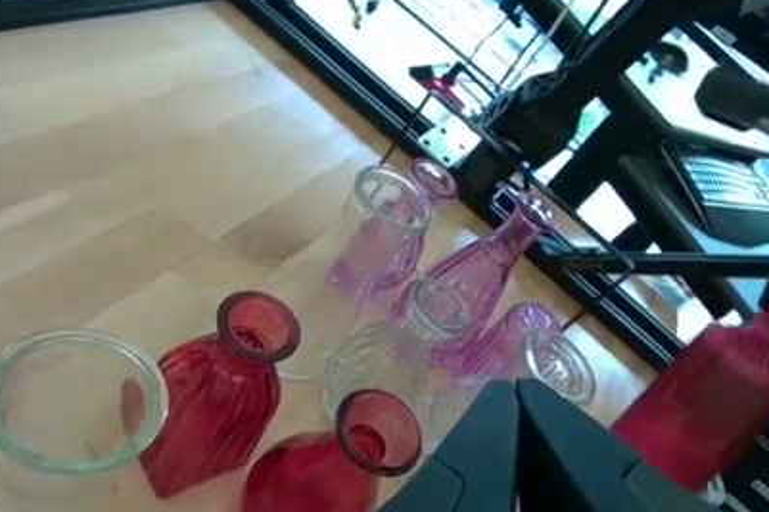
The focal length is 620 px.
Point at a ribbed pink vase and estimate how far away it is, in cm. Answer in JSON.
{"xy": [474, 269], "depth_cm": 44.6}
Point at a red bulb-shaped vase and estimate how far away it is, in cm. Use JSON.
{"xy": [219, 369], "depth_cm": 27.8}
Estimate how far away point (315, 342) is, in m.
0.437
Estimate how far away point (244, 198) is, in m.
0.536
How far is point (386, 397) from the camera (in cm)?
29.5
